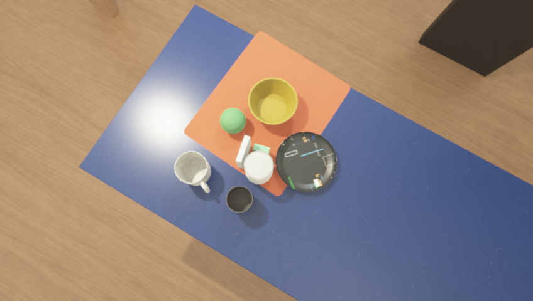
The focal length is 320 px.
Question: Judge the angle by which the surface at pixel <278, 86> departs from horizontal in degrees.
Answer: 68

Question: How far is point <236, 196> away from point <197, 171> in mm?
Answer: 130

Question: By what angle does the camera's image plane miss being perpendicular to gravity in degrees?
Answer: 12

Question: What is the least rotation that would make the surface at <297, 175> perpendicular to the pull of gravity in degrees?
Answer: 0

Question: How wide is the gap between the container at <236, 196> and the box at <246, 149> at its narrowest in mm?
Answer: 55

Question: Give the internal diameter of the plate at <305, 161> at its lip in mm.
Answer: 168

